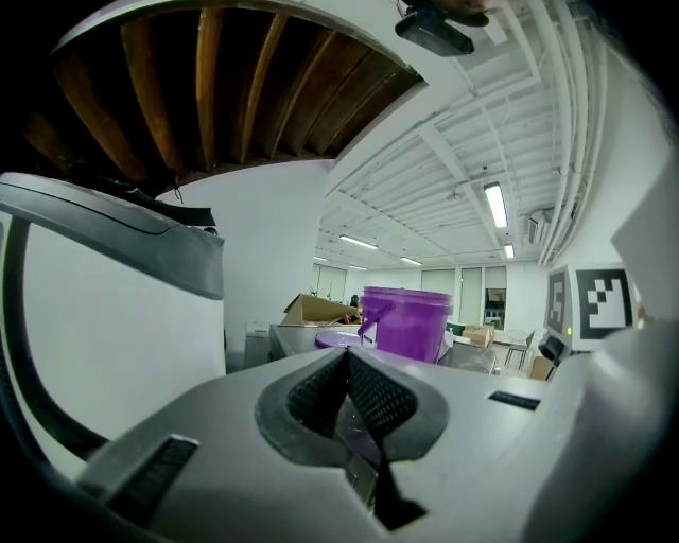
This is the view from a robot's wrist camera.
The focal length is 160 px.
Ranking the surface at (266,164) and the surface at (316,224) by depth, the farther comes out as the surface at (316,224).
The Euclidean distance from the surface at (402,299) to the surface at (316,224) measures 5 feet.
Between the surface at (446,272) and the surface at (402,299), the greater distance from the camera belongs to the surface at (446,272).
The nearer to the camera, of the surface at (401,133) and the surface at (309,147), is the surface at (401,133).
